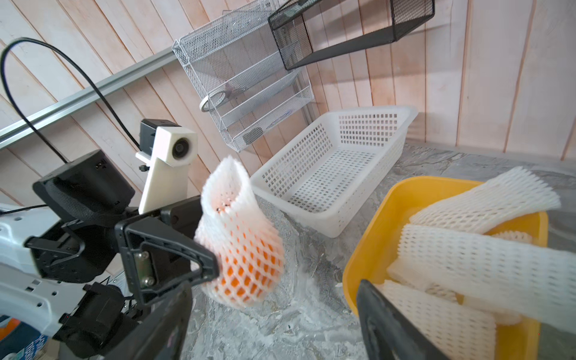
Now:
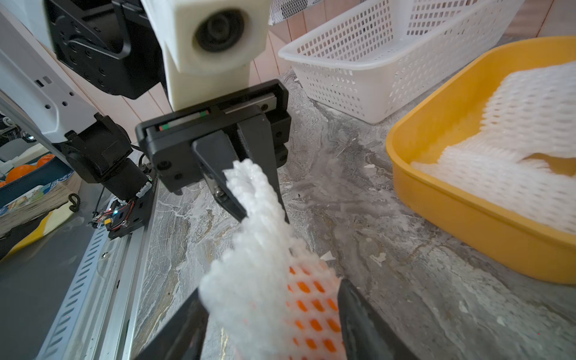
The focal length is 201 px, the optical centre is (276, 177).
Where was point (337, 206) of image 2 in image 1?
[322, 336]
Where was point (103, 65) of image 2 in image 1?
moved
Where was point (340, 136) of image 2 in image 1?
[311, 252]
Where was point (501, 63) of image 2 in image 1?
[403, 191]
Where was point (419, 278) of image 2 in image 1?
out of view
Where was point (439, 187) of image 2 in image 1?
hidden
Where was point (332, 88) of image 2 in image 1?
[296, 214]
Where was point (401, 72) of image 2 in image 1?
[342, 209]
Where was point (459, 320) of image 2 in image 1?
out of view
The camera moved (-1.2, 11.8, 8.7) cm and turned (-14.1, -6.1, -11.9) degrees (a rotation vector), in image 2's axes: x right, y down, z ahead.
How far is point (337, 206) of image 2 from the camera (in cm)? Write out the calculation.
Match in image 1: (322, 336)
Lens distortion: small, but non-square pixels can throw off triangulation
Estimated depth ≈ 24.3 cm
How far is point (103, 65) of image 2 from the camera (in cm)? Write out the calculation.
Match in image 1: it moved, so can't triangulate
Estimated depth ≈ 16.2 cm
